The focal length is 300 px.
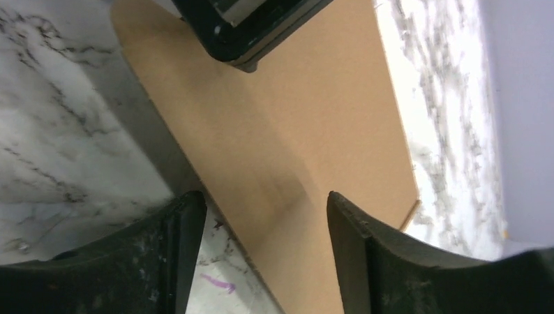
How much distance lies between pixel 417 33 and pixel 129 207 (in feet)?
1.033

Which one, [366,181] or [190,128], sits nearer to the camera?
[190,128]

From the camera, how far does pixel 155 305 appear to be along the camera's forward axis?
0.299 feet

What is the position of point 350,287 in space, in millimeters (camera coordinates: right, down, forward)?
(25, 44, 102)

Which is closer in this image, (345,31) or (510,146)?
(345,31)

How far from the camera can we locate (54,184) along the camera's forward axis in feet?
0.372

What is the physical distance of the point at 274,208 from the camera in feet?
0.581

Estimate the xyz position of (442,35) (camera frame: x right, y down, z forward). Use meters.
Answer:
(0.194, -0.142, 0.356)

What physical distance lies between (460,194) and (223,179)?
1.358 feet

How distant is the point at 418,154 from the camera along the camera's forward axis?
33.3cm

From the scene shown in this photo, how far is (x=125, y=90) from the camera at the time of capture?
12.8 cm

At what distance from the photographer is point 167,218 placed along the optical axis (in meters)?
0.103

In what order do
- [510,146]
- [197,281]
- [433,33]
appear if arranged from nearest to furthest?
[197,281] → [433,33] → [510,146]

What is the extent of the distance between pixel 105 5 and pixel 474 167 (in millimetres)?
529

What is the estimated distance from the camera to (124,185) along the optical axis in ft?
0.428

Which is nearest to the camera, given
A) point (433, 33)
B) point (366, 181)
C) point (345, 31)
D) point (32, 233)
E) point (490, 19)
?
point (32, 233)

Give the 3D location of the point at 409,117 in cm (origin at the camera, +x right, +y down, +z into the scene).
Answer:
(13.6, -4.0, 31.2)

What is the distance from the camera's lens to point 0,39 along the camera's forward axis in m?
0.101

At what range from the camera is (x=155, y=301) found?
0.091 metres

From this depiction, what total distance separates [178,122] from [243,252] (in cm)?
8.7

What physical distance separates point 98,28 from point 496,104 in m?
0.630

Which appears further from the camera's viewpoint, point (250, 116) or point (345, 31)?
point (345, 31)

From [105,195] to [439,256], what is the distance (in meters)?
0.123
